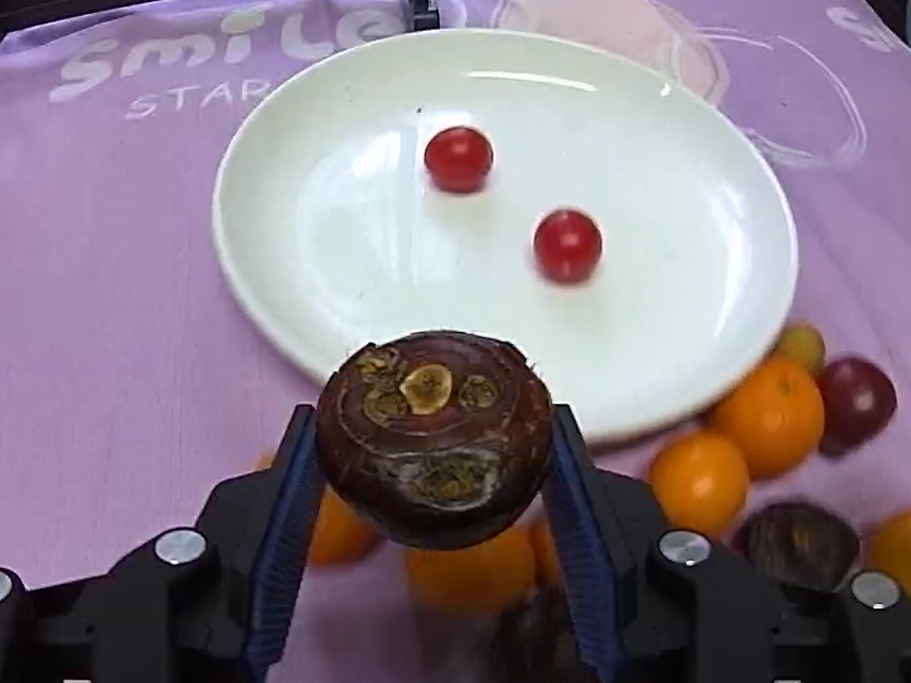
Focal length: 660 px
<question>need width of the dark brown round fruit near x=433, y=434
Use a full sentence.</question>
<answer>From the image, the width of the dark brown round fruit near x=433, y=434 is estimated at 1.6 in.</answer>
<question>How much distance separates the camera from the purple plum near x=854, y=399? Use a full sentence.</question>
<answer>Measured from the camera, the purple plum near x=854, y=399 is 8.2 in away.</answer>
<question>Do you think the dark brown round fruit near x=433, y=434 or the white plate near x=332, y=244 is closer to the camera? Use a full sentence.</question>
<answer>Depth-wise, of the dark brown round fruit near x=433, y=434 and the white plate near x=332, y=244, the nearer is the dark brown round fruit.</answer>
